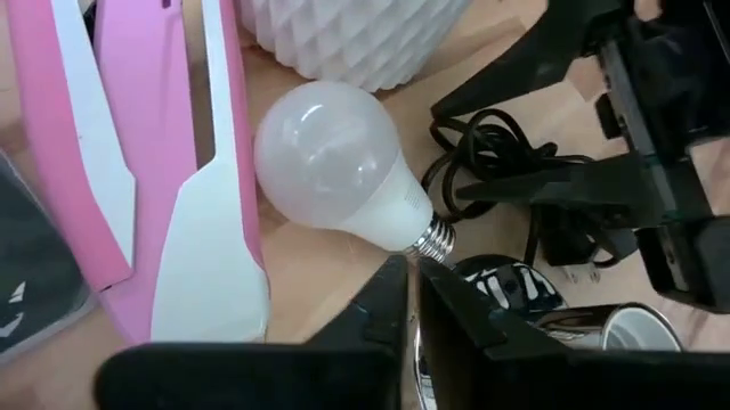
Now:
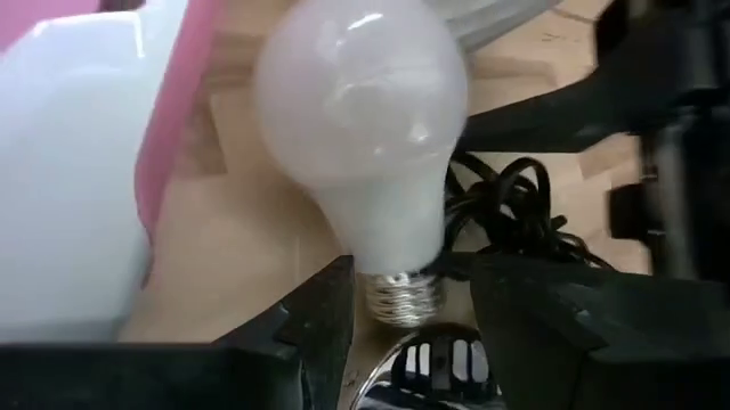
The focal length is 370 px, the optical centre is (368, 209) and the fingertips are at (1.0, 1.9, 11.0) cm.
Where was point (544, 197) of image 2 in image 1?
[519, 135]
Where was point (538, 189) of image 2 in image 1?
[511, 130]
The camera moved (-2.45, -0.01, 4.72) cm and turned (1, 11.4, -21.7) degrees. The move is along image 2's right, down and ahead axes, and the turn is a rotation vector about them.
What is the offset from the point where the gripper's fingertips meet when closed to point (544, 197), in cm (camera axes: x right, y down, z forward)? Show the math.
In image 1: (519, 135)
Lens distortion: small
Corrected for the turn = (519, 135) rotated by (-1, -11.4, 21.7) degrees = (454, 190)
Shift in x = 454 − 544 = -90 px
Pixels from centre = 454 − 368 = 86 px
Depth = (focal length × move right − pixels from centre × move ahead) ÷ shift = (370 × (-2.45) − 86 × 4.72) ÷ (-90) = (-906.5 − 405.92) ÷ (-90) = -1312.42 ÷ (-90) = 14.6 cm
Right of the camera = (x − centre x) × depth ÷ focal length = (544 − 368) × 14.6 ÷ 370 = 6.9 cm
Down from the camera = (y − centre y) × depth ÷ focal length = (197 − 209) × 14.6 ÷ 370 = -0.5 cm
From the fingertips = (right, down, depth) − fingertips = (6.9, -0.5, 14.6) − (1.0, 1.9, 11.0) = (5.9, -2.4, 3.6) cm
Between the fingers? no
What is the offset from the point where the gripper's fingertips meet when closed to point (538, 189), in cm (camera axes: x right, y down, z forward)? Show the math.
In image 1: (511, 130)
Lens distortion: small
Corrected for the turn = (511, 130) rotated by (-1, -11.4, 21.7) degrees = (449, 183)
Shift in x = 449 − 538 = -89 px
Pixels from centre = 449 − 368 = 81 px
Depth = (focal length × move right − pixels from centre × move ahead) ÷ shift = (370 × (-2.45) − 81 × 4.72) ÷ (-89) = (-906.5 − 382.32) ÷ (-89) = -1288.82 ÷ (-89) = 14.5 cm
Right of the camera = (x − centre x) × depth ÷ focal length = (538 − 368) × 14.5 ÷ 370 = 6.7 cm
Down from the camera = (y − centre y) × depth ÷ focal length = (189 − 209) × 14.5 ÷ 370 = -0.8 cm
From the fingertips = (right, down, depth) − fingertips = (6.7, -0.8, 14.5) − (1.0, 1.9, 11.0) = (5.7, -2.7, 3.5) cm
Between the fingers? no
